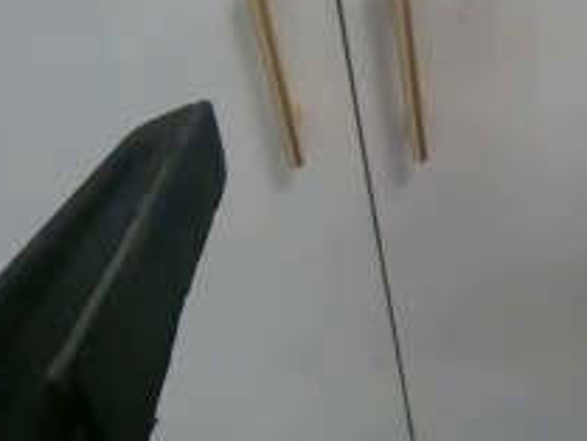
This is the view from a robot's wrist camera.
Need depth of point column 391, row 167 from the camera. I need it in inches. Around 25.1 in.
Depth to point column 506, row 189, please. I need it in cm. Around 64.1 cm.
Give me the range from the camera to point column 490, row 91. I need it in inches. Around 22.8 in.
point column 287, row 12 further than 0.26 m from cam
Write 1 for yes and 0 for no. 1
